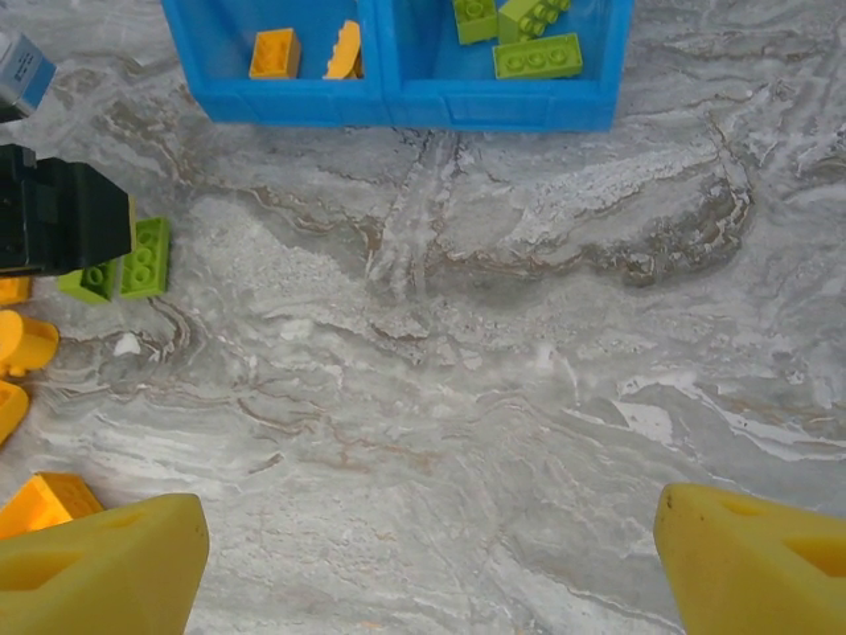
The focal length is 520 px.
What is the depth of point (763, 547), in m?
0.067
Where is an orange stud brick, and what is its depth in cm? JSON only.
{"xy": [278, 52], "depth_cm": 42.5}
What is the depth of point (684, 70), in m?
0.382
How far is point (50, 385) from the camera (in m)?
0.381
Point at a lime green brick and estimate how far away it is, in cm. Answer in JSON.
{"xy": [480, 19], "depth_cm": 39.8}
